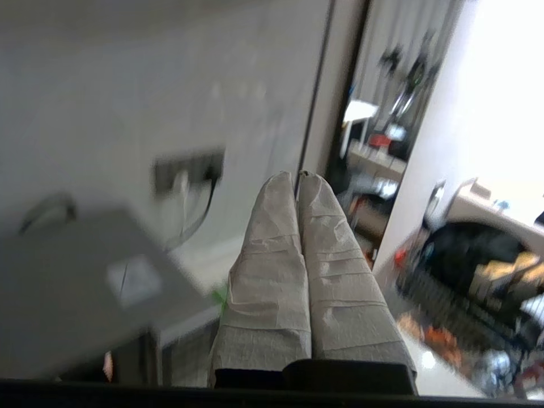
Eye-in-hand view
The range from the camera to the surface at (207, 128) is 74 centimeters.
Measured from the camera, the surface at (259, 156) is 87 centimeters away.
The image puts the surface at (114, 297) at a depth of 49 centimeters.
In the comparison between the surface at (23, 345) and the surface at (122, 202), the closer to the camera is the surface at (23, 345).
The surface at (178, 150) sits 72 centimeters from the camera.
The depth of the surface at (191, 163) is 75 centimeters.
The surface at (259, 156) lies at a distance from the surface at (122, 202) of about 33 centimeters.
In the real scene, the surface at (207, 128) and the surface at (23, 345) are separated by 49 centimeters, point to point.
